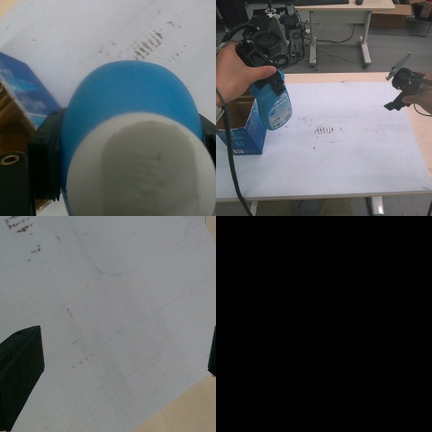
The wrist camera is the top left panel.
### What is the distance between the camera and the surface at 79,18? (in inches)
~16.4 inches

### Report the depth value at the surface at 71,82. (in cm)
~41.9 centimetres

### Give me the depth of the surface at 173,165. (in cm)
~5.9 centimetres

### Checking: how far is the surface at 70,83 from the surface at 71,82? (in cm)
~0.3 centimetres

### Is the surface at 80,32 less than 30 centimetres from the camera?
no

